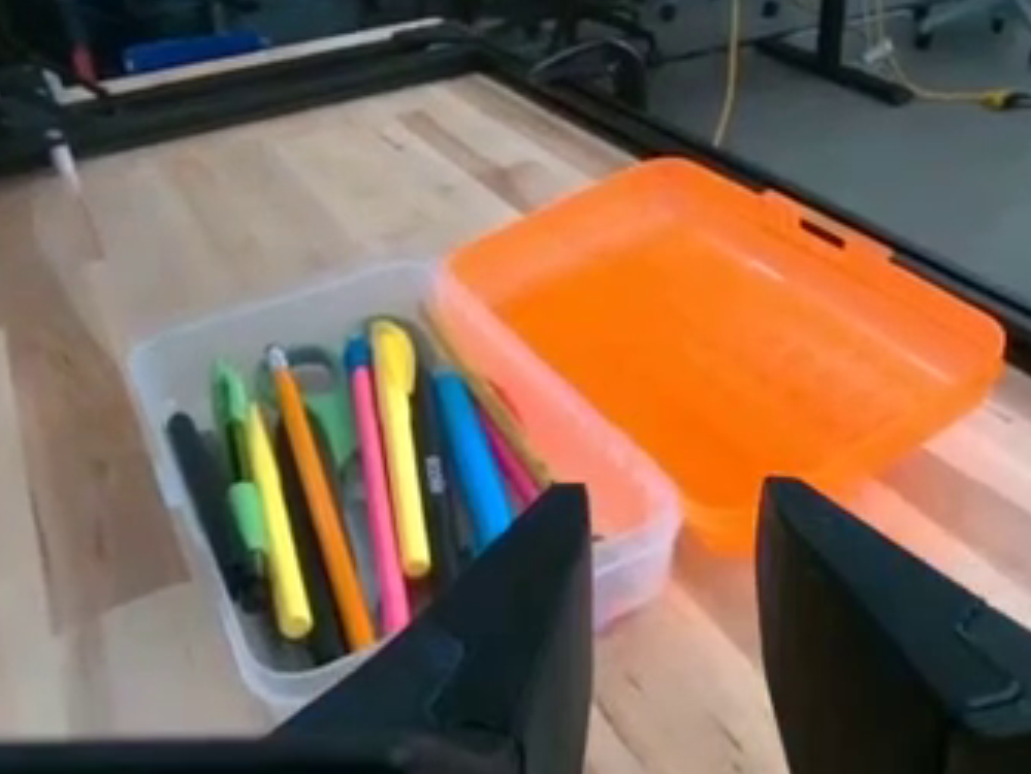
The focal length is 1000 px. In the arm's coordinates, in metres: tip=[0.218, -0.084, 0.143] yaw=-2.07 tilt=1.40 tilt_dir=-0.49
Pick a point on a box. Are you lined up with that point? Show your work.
Box: at (317, 314)
Spot straight below the gripper: below the picture
Gap right in the picture ≈ -0.126 m
Gap up in the picture ≈ 0.282 m
Picture right, in the arm's axes = (cos(yaw), sin(yaw)) = (cos(-2.07), sin(-2.07)) = (-0.479, -0.878)
Picture up, in the arm's axes = (-sin(yaw), cos(yaw)) = (0.878, -0.479)
Move = gap right × picture right + gap up × picture up = -0.126 × (-0.479, -0.878) + 0.282 × (0.878, -0.479) = (0.308, -0.024) m
Target = tip + move = (0.218, -0.084) + (0.308, -0.024) = (0.526, -0.108) m
Distance to move = √(0.308² + (-0.024)²) = 0.309 m
Lined up (within 0.02 m)? 0.309 ≥ 0.02, so no
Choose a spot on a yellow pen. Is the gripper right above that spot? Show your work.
Yellow pen: at (391, 351)
Spot straight below the gripper: below the picture
Gap right in the picture ≈ -0.092 m
Gap up in the picture ≈ 0.259 m
Picture right, in the arm's axes = (cos(yaw), sin(yaw)) = (cos(-2.07), sin(-2.07)) = (-0.479, -0.878)
Picture up, in the arm's axes = (-sin(yaw), cos(yaw)) = (0.878, -0.479)
Move = gap right × picture right + gap up × picture up = -0.092 × (-0.479, -0.878) + 0.259 × (0.878, -0.479) = (0.271, -0.043) m
Target = tip + move = (0.218, -0.084) + (0.271, -0.043) = (0.489, -0.127) m
Distance to move = √(0.271² + (-0.043)²) = 0.274 m
Lined up (within 0.02 m)? 0.274 ≥ 0.02, so no
